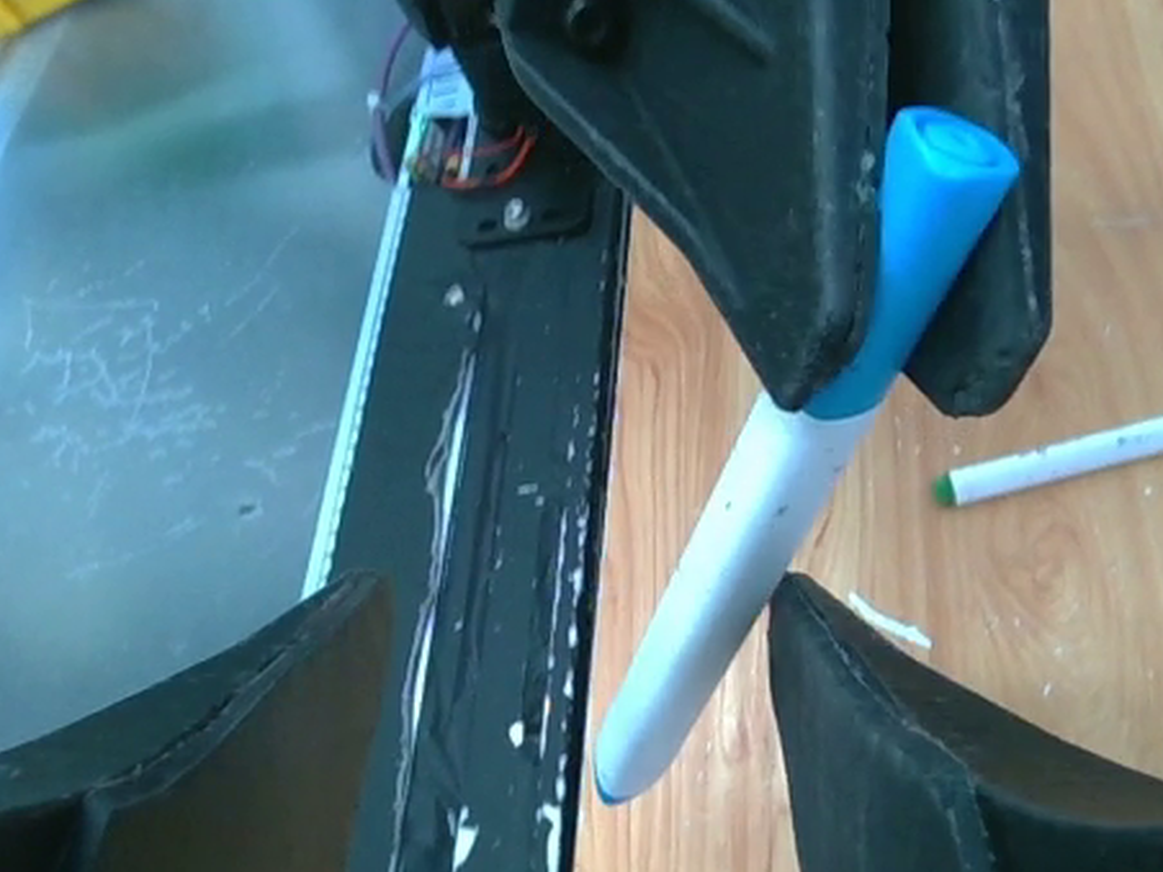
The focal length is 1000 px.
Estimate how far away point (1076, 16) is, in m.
0.467
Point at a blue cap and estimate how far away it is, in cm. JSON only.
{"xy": [950, 173], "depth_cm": 8.9}
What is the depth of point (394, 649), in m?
0.406
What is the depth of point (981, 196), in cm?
9.1
